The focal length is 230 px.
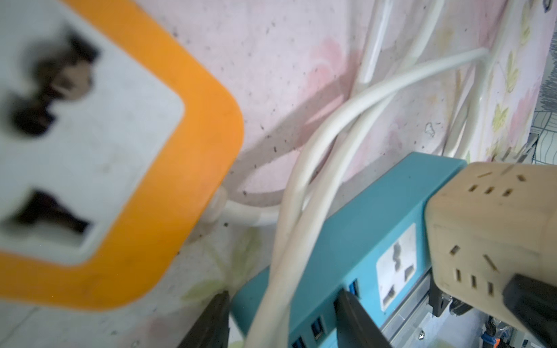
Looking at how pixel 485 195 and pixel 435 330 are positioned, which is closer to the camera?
pixel 485 195

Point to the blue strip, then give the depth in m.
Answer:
(355, 234), 0.109 m

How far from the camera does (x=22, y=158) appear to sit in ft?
0.112

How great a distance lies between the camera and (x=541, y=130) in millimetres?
421

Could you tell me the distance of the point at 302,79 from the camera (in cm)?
9.5

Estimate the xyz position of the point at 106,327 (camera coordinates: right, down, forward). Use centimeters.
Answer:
(-5.6, 4.6, 7.4)

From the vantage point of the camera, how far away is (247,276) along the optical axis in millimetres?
102

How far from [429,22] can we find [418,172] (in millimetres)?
75

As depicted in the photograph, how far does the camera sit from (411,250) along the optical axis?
119mm

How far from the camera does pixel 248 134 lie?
87mm

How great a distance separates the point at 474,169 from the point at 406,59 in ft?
0.222

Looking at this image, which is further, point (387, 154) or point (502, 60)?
point (502, 60)

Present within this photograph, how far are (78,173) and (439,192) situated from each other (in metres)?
0.146

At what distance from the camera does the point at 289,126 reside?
0.097 metres

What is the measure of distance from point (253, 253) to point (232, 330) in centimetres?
3.5

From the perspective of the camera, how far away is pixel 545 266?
0.269 ft

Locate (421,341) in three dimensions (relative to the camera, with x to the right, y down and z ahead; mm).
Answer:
(164, 179, 253)

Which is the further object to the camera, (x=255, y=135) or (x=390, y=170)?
(x=390, y=170)
